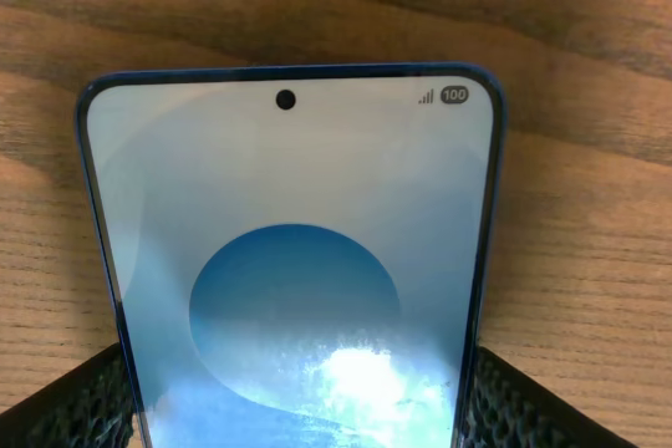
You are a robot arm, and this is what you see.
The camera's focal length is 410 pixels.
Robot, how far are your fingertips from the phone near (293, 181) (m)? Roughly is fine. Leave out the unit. 0.05
